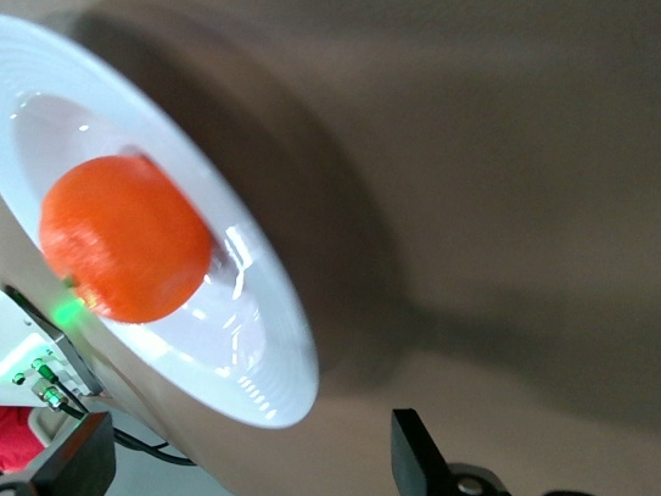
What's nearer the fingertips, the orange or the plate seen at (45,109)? orange
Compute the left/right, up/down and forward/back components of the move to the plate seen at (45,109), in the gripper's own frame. left 9.3 cm, up 11.4 cm, forward 5.4 cm
